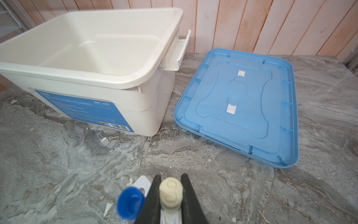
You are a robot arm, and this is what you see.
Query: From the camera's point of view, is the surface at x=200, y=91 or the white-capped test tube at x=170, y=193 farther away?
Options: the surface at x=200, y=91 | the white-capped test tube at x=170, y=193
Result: the surface at x=200, y=91
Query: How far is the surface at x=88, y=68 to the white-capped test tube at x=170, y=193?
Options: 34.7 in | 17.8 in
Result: 17.8 in
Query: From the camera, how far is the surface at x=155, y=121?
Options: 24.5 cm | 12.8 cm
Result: 24.5 cm
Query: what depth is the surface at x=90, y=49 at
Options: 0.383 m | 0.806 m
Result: 0.383 m
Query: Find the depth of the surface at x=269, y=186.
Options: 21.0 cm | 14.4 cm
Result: 21.0 cm
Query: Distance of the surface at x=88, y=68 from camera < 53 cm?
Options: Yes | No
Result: Yes
